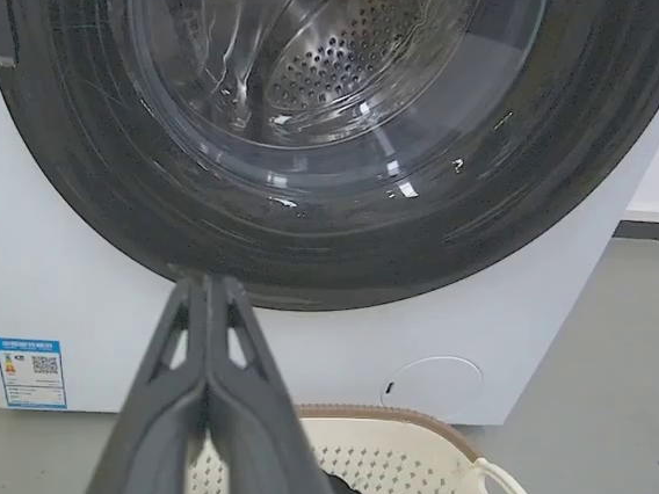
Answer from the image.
Is the spot at pixel (361, 302) at less than 0.3 m from the camera? Reply YES or NO.
Answer:
NO
the spot at pixel (647, 357) further from lens than the spot at pixel (562, 306)
Reply YES or NO.
Answer:
YES
Say the depth of the spot at pixel (623, 104).
Answer:
0.467 m
What's the z-distance of the spot at pixel (15, 123) from the camera?
Answer:
0.390 m
